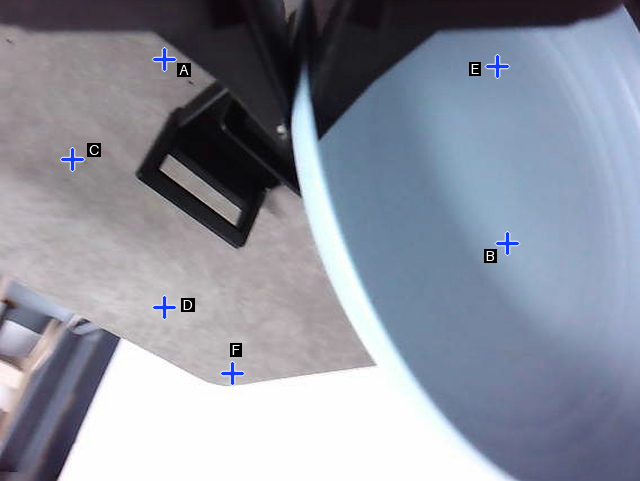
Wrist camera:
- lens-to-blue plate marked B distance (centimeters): 18
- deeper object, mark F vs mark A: mark F
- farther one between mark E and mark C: mark C
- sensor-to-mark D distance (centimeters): 82
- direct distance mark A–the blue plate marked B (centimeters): 34
